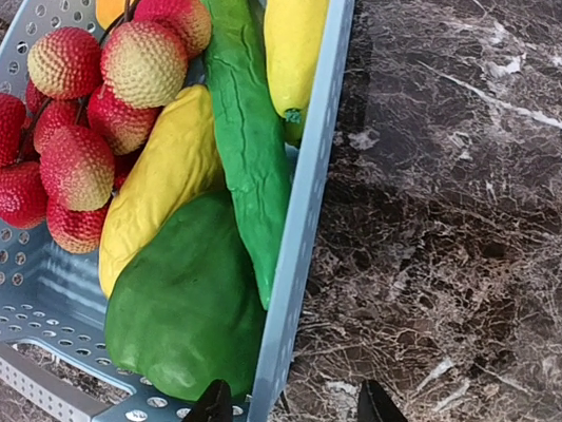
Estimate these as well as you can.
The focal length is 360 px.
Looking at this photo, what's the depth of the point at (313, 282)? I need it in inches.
7.1 in.

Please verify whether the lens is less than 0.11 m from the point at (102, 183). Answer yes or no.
No.

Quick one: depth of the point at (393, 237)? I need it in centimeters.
17.6 cm.

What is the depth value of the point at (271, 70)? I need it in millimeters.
140 mm.

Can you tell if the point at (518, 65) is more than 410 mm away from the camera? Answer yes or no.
No.

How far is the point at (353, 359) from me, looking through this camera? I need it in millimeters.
170 mm.

